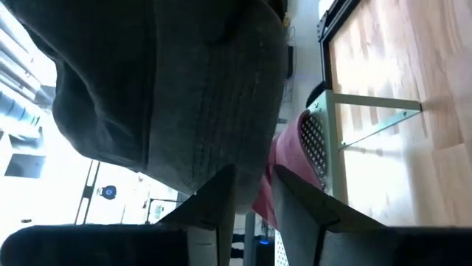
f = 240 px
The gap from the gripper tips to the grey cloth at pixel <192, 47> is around 2.5 in.
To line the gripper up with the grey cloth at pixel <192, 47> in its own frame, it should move 1.2 in left and 2.2 in up.
